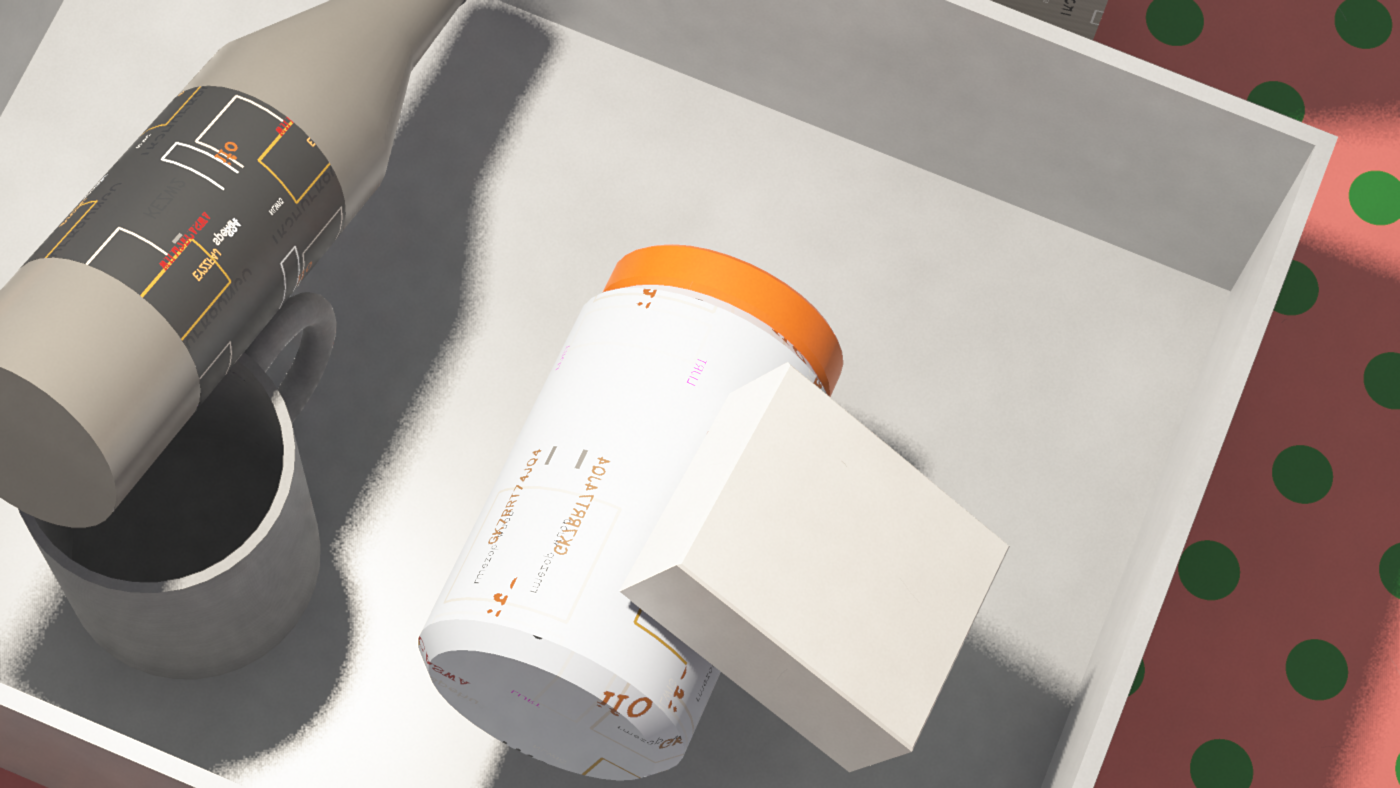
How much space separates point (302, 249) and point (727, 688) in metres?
0.201

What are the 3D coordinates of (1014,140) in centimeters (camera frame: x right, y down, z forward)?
(9.8, -7.9, 95.2)

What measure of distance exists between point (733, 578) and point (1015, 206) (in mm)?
245

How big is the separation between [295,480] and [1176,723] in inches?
11.25

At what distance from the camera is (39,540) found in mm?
841

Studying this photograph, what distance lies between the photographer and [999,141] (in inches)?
37.68

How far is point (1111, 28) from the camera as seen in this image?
102.1cm

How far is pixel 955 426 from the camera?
969 mm

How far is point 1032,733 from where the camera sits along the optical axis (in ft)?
3.074

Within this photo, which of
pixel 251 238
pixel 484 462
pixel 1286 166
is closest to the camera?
pixel 251 238

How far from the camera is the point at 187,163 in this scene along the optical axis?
822 mm

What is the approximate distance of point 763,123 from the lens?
1.000 meters

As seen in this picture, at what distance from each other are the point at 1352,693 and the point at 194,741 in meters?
0.358

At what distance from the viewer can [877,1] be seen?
905 mm

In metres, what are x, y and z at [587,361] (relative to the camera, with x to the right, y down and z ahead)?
(-0.032, -0.009, 0.863)

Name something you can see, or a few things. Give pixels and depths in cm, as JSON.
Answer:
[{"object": "mug", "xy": [209, 523], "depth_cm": 94.3}]

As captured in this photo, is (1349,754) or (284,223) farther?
(1349,754)

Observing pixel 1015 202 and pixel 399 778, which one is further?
pixel 1015 202
